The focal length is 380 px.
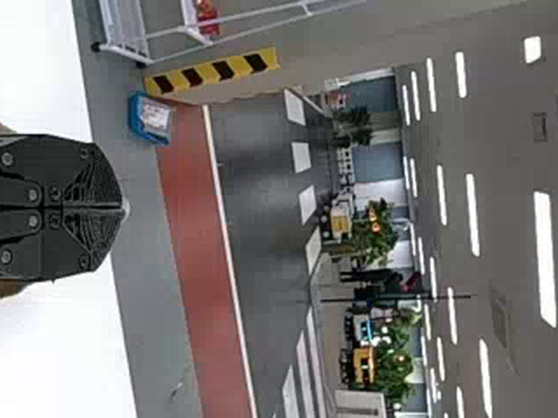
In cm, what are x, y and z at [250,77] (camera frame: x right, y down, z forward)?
(-16.9, -76.3, 217.5)

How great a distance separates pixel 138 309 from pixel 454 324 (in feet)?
25.072

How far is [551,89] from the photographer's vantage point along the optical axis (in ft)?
10.563

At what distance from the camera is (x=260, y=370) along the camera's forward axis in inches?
144.24

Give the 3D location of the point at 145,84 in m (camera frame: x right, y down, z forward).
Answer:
(-0.784, -0.733, 2.151)

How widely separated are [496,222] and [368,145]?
998.5 centimetres

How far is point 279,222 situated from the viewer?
16.989ft

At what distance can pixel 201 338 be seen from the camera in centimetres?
252.3

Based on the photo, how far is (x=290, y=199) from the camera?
5.951 metres

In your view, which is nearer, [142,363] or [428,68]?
[142,363]

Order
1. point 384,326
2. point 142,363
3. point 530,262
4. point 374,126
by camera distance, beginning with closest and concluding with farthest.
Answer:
point 142,363 → point 530,262 → point 384,326 → point 374,126

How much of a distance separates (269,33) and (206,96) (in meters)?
0.767

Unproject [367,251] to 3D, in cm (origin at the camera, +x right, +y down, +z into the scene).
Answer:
(197.5, 96.9, 876.4)

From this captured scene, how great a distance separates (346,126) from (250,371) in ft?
40.337

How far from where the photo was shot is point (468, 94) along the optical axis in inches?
219.14

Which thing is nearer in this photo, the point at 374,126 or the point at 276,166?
the point at 276,166

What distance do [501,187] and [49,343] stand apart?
16.752ft

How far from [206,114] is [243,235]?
120.0cm

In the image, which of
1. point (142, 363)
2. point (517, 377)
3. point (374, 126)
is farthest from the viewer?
point (374, 126)

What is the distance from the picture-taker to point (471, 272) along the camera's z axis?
638.2 cm

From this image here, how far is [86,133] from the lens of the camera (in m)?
0.525

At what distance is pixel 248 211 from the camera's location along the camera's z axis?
12.612ft

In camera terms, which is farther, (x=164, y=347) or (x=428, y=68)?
(x=428, y=68)
